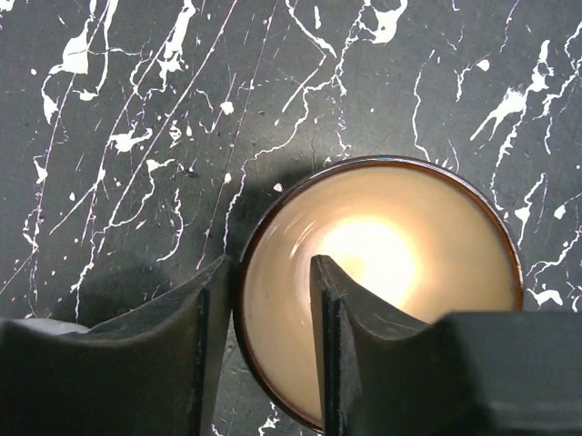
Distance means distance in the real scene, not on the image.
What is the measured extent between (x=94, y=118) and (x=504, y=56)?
21.5cm

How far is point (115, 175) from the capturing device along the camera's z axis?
18.4 centimetres

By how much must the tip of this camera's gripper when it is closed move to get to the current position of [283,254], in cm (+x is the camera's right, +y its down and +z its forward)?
(0.4, -0.2, 0.7)

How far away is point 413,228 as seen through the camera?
158 mm

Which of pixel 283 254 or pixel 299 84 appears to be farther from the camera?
pixel 299 84

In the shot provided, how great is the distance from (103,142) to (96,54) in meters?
0.044

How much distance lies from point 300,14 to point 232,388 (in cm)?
20.2

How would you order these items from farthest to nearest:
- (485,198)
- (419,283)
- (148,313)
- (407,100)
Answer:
(407,100)
(419,283)
(485,198)
(148,313)

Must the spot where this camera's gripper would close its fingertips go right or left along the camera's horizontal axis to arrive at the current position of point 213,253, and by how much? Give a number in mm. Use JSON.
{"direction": "left", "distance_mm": 34}

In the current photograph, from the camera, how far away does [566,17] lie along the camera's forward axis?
18.5 cm

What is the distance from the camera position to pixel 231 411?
19.9 cm

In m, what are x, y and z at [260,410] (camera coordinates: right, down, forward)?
(-0.017, 0.106, 0.199)

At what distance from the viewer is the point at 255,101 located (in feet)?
0.601

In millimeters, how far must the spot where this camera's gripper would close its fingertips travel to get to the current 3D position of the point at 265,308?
20

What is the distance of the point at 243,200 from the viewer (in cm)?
18.8

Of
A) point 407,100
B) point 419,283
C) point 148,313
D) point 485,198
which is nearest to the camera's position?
point 148,313

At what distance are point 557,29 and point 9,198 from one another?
11.77 inches

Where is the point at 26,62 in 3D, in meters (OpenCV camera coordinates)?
(-0.133, -0.080, 0.178)

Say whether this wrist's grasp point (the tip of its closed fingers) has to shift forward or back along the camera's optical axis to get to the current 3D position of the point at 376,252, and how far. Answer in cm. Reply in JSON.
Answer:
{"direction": "forward", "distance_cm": 2.1}

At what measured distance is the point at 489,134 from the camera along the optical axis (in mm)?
189

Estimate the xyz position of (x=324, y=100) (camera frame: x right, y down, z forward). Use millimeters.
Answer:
(17, -62, 184)

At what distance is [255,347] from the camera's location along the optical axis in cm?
14.2

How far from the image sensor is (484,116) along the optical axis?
18.8 cm

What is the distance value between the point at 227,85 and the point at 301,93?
1.49 inches

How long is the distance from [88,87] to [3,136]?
0.166 ft

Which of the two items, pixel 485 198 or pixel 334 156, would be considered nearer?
pixel 485 198

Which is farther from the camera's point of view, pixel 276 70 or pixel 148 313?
pixel 276 70
